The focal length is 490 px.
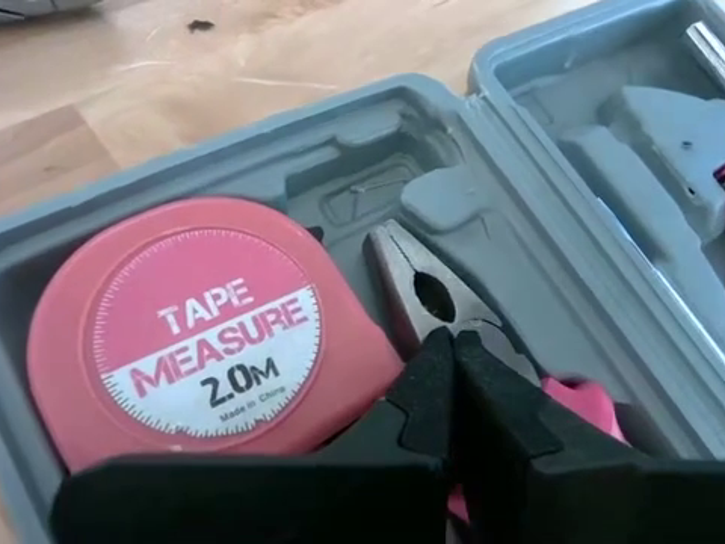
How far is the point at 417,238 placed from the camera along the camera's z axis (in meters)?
0.119

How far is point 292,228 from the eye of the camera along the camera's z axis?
0.098 meters

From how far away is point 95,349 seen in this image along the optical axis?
8.4 cm

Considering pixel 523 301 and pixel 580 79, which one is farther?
pixel 580 79

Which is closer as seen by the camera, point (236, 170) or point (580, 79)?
point (236, 170)

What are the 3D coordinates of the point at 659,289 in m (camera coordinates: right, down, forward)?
(0.070, 0.004, 0.111)

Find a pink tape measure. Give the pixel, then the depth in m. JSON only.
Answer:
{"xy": [189, 340], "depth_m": 0.087}

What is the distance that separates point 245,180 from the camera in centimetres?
11.9

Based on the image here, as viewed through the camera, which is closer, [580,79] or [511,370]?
[511,370]

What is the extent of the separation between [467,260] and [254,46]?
96mm

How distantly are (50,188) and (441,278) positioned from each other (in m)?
0.100

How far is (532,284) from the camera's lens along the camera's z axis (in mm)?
113

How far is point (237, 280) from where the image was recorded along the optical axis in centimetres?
9.2

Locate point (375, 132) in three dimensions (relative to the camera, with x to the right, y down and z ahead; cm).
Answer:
(0.4, -3.6, 12.7)

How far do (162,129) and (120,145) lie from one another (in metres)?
0.012

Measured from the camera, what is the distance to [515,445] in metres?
0.060

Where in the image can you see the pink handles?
(577, 407)

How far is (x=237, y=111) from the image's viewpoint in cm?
14.4
